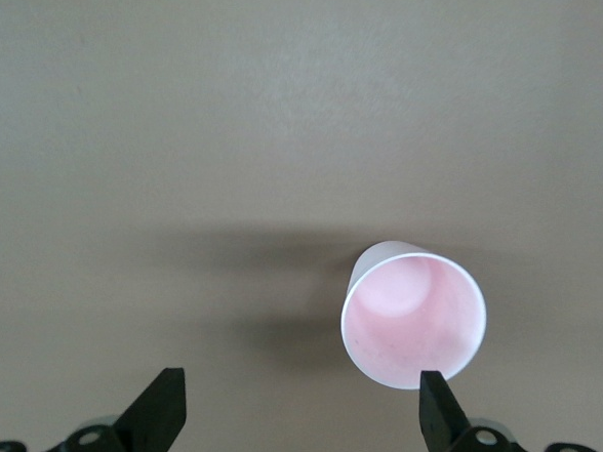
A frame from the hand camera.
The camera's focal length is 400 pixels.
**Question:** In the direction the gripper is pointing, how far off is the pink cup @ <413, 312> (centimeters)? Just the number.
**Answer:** 12.4

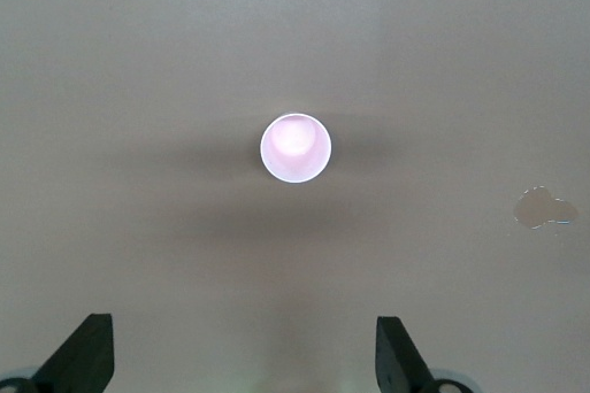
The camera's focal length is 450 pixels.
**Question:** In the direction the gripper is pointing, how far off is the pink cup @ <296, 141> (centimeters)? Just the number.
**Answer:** 40.1

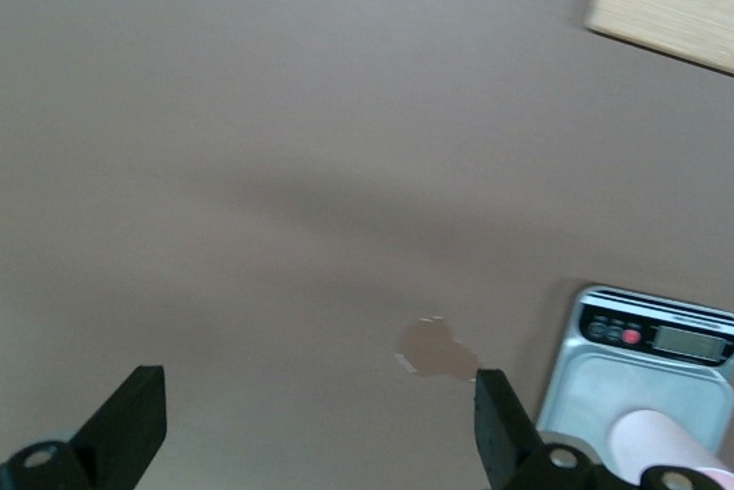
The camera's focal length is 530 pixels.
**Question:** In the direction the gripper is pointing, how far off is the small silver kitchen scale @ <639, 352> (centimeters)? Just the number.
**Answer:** 27.2

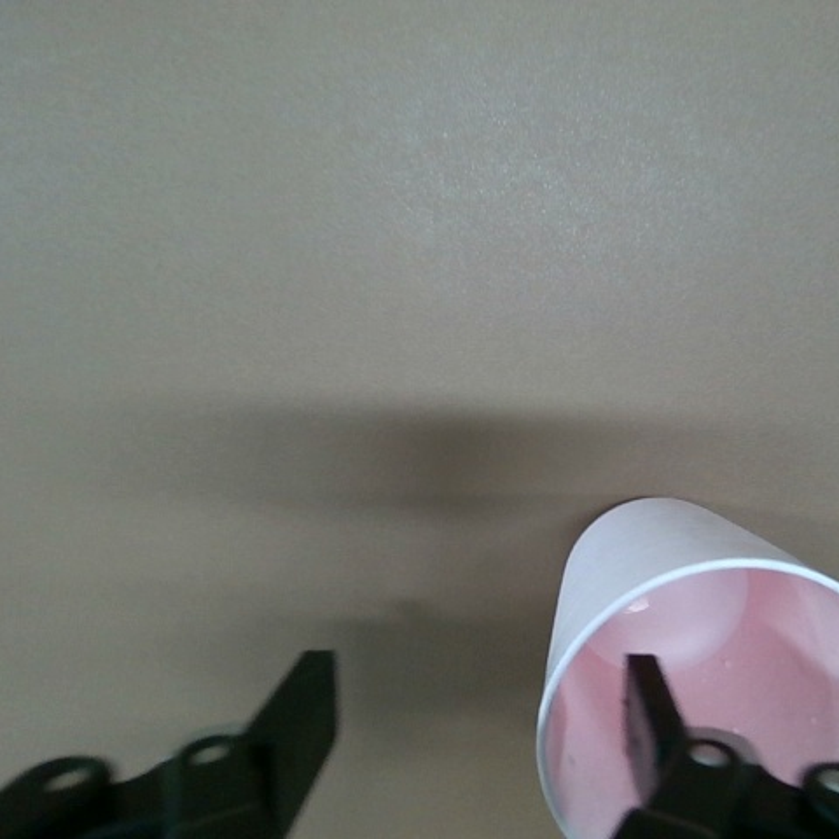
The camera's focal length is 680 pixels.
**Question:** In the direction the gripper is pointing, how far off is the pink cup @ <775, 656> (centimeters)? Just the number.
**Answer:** 2.7

